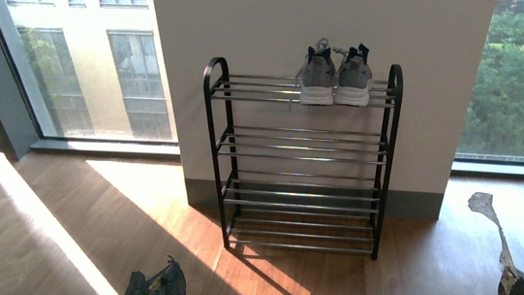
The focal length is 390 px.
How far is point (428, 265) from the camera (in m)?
1.120
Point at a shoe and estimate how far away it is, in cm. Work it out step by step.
Location: (316, 77)
Endpoints: (316, 45), (316, 104)
Apparent span = 104 - 45 = 59 px
Real span ≈ 13.9 cm
Distance = focal length × real span / apparent span = 390 × 13.9 / 59 = 91.9 cm
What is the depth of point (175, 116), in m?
1.242
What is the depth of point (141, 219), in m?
1.313
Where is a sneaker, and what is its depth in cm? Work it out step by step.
Location: (354, 86)
Endpoints: (351, 104), (360, 44)
Apparent span = √((360 - 351)² + (104 - 44)²) = 61 px
Real span ≈ 14.1 cm
Distance = focal length × real span / apparent span = 390 × 14.1 / 61 = 90.1 cm
